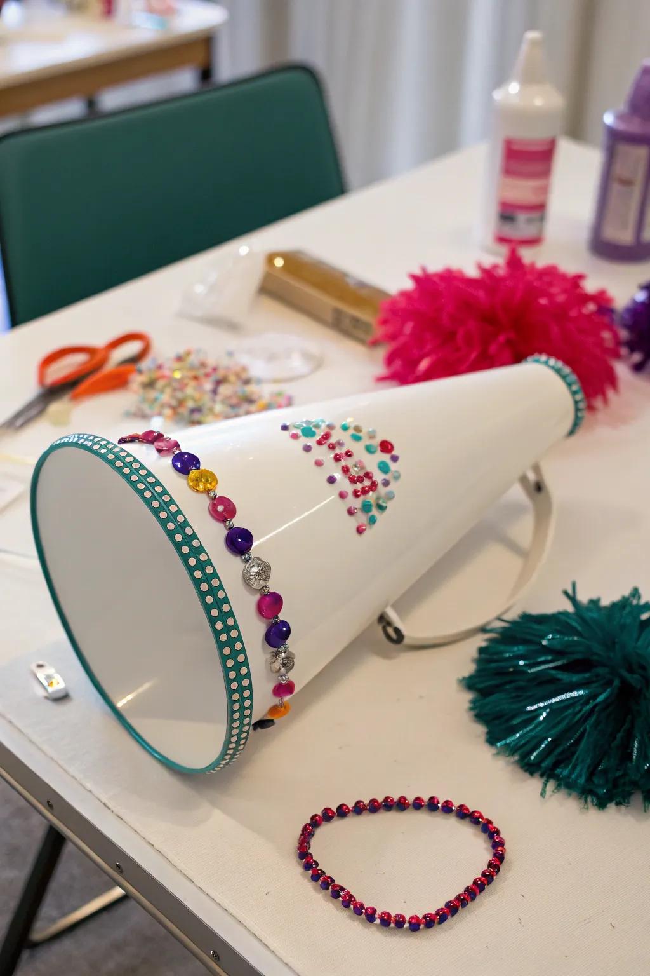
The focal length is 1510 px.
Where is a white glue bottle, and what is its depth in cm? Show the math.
Pixel: (522, 151)
Edge pixels: (506, 249), (537, 30)
Size in pixels = sqrt((537 - 506)^2 + (249 - 30)^2) = 221 px
Actual size ≈ 16.2 cm
Distance from the camera = focal length * actual size / size in pixels = 1510 * 16.2 / 221 = 110.7 cm
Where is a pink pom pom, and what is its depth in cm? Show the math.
Pixel: (498, 324)
Edge pixels: (377, 322), (615, 326)
Size in pixels = sqrt((615 - 377)^2 + (326 - 322)^2) = 238 px
Actual size ≈ 15.1 cm
Distance from the camera = focal length * actual size / size in pixels = 1510 * 15.1 / 238 = 95.8 cm
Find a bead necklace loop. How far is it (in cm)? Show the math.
Pixel: (402, 804)
Edge pixels: (299, 857), (502, 863)
Size in pixels = sqrt((502 - 299)^2 + (863 - 857)^2) = 203 px
Actual size ≈ 9.3 cm
Distance from the camera = focal length * actual size / size in pixels = 1510 * 9.3 / 203 = 69.2 cm
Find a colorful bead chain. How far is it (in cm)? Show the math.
Pixel: (249, 571)
Edge pixels: (156, 431), (287, 711)
Size in pixels = sqrt((287 - 156)^2 + (711 - 431)^2) = 309 px
Actual size ≈ 14.3 cm
Distance from the camera = focal length * actual size / size in pixels = 1510 * 14.3 / 309 = 69.9 cm
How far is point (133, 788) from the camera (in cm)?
73.0
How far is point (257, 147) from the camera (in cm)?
135.6
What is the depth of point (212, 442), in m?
0.729
